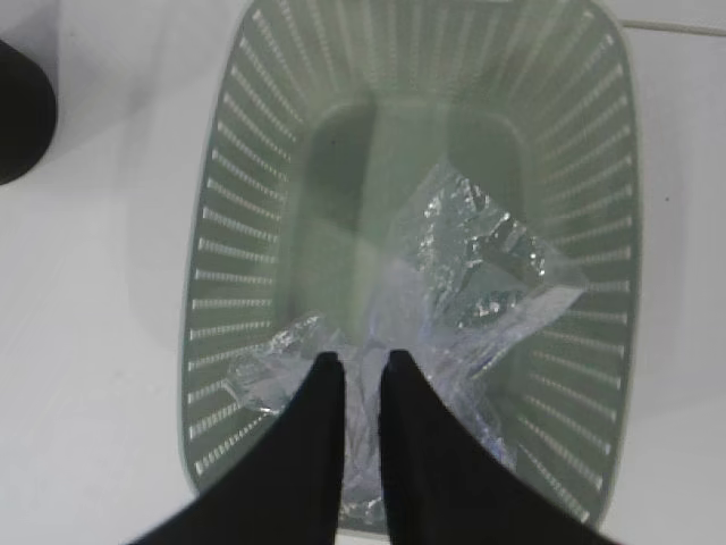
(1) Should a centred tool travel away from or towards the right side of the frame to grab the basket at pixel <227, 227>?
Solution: Away from.
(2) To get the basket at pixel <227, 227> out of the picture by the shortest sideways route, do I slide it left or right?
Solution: Left.
